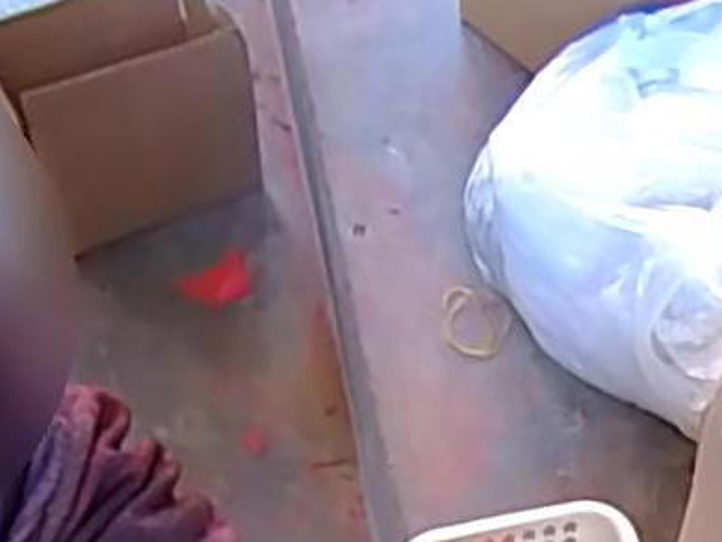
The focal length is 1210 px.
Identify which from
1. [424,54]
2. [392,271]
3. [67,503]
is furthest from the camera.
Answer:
[424,54]

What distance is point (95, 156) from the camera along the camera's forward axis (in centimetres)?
114.3

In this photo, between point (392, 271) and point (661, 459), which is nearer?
point (661, 459)

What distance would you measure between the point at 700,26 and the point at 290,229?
0.477 m

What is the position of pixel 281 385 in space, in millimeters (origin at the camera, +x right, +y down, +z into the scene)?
(-64, 94, 1014)

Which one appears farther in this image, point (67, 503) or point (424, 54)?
point (424, 54)

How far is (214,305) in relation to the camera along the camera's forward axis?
1.078 meters

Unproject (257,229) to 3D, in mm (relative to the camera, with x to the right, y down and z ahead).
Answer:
(-94, -39, 1126)

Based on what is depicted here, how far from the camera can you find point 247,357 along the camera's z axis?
1.042 m

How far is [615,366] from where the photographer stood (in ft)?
2.259

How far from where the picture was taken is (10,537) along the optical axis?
0.991 ft

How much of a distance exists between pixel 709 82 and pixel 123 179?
59.4 centimetres

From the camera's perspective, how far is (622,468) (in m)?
0.710

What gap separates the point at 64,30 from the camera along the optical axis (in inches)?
41.13

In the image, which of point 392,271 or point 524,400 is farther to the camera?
point 392,271

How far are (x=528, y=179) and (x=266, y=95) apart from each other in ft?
2.211

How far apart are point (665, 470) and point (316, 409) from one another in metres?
0.352

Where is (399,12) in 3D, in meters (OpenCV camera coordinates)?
(0.034, -0.222, 1.031)

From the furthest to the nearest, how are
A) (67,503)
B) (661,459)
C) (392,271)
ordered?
1. (392,271)
2. (661,459)
3. (67,503)

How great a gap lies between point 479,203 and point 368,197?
0.114 m

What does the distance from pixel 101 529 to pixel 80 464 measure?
0.021m

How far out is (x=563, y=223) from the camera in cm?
67.2

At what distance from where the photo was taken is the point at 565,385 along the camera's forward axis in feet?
2.463
